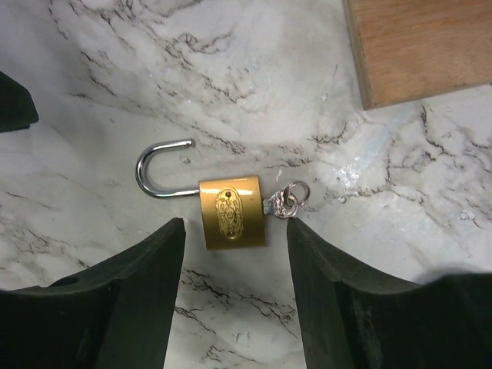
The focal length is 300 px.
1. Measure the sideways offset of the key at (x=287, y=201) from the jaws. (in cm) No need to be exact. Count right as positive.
3
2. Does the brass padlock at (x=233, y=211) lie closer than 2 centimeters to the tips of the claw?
yep
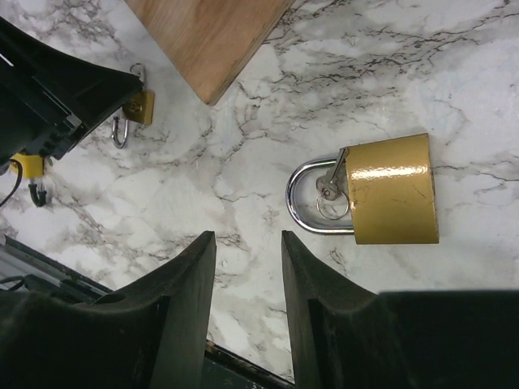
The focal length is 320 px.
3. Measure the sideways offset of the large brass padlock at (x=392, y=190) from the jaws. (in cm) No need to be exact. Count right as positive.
9
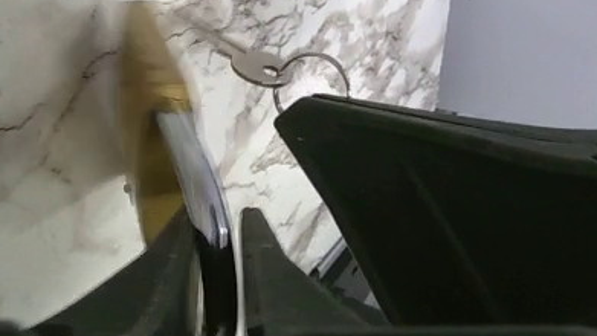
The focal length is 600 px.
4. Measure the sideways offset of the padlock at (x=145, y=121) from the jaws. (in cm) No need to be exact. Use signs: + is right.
-2
